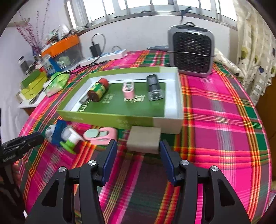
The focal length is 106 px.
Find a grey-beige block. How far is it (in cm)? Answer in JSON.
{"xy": [144, 140], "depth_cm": 12.6}
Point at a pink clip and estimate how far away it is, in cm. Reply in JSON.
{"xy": [128, 89], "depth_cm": 20.9}
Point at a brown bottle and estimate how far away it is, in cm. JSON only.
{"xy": [97, 89], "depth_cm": 20.8}
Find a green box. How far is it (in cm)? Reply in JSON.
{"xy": [106, 118], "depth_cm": 15.1}
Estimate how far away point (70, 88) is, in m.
0.315
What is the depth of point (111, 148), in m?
0.099
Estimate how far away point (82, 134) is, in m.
0.171
